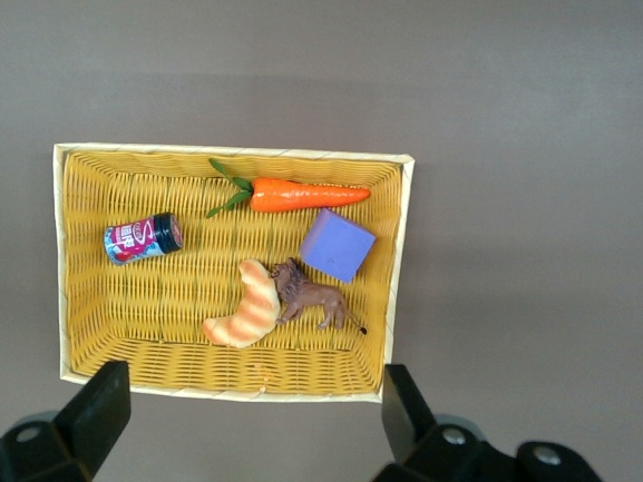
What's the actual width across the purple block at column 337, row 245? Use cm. approximately 7.0 centimetres
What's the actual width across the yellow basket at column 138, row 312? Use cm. approximately 38.2 centimetres
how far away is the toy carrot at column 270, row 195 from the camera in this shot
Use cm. approximately 49.8 centimetres
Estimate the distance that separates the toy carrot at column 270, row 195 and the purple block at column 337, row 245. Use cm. approximately 9.6 centimetres
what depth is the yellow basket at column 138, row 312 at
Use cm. approximately 55.5 centimetres
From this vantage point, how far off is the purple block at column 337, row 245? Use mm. approximately 480 millimetres
